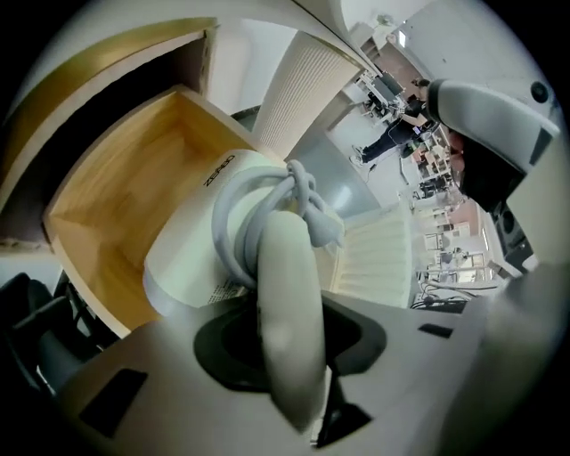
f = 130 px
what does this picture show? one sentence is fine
a gripper's close-up view of a white hair dryer with its cord bundled up, in front of an open wooden drawer in a busy indoor workspace.
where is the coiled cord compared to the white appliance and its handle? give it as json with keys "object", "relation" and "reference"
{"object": "coiled cord", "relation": "next to", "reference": "white appliance and its handle"}
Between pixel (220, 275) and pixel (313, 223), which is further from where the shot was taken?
Pixel (313, 223)
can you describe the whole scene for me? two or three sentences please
a fisheye wrist view shows a gripper at a white appliance with a bundled grey-white cord, by an open wooden drawer. the drawer has a pale wood inside and sits in a cabinet on the left. on the right there's a bright room with a person, desks and equipment in the background.
